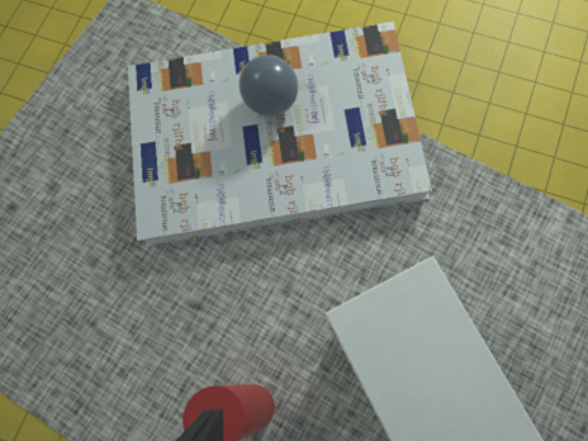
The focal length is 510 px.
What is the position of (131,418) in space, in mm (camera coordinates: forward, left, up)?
(331, 103, -127)

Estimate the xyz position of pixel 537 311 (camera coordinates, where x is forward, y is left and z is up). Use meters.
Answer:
(0.315, -0.159, -0.059)

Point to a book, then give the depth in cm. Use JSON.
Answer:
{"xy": [283, 156], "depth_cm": 35.3}

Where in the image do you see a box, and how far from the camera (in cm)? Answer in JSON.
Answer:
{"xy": [440, 396], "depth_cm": 22.3}

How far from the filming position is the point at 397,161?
341mm

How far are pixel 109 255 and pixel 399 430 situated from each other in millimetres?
238

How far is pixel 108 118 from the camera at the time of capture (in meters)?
0.401

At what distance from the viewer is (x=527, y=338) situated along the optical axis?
0.311 m

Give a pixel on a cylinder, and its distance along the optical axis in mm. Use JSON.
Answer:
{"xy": [237, 409], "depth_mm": 240}

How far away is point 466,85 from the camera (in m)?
0.371

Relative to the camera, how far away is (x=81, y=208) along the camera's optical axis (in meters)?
0.381

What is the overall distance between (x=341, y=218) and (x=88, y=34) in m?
0.256

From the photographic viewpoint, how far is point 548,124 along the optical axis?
353 mm

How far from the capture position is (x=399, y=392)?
22.6 centimetres

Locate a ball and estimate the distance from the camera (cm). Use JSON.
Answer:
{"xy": [269, 85], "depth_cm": 32.9}

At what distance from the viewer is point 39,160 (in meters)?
0.397
